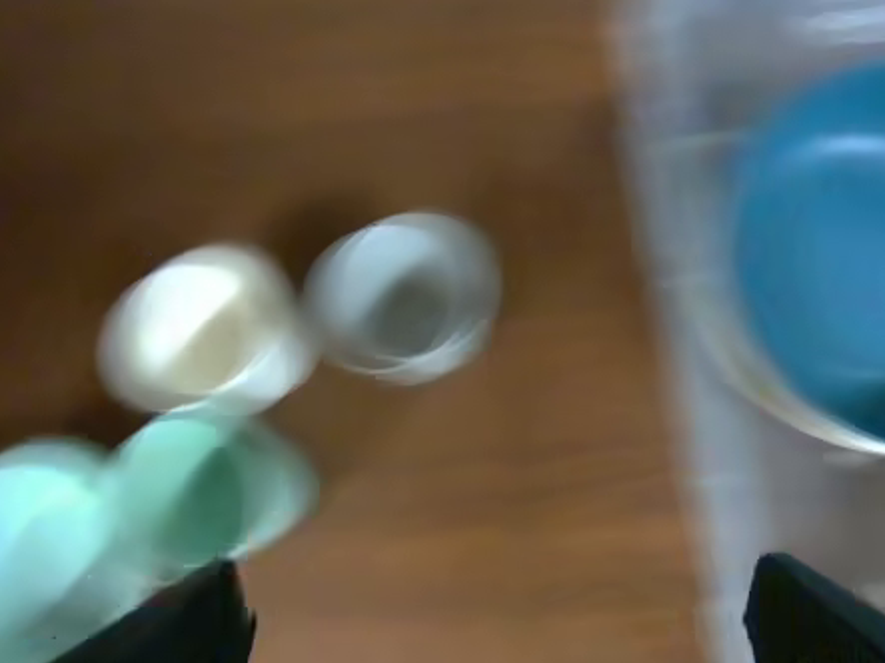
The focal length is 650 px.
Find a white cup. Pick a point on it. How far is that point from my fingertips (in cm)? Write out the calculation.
Where the fingertips would meet: at (499, 590), depth ≈ 9.5 cm
White cup: at (208, 342), depth ≈ 38.3 cm
Ahead = object depth - fingertip depth = 38.3 - 9.5 = 28.8 cm
Right of the fingertips ≈ -17.5 cm
Down from the fingertips ≈ -4.5 cm
Total distance = √(ahead² + right² + down²) = √(28.8² + (-17.5)² + (-4.5)²) = 34.0 cm
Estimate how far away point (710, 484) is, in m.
0.373
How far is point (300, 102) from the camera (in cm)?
44.8
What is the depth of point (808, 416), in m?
0.367
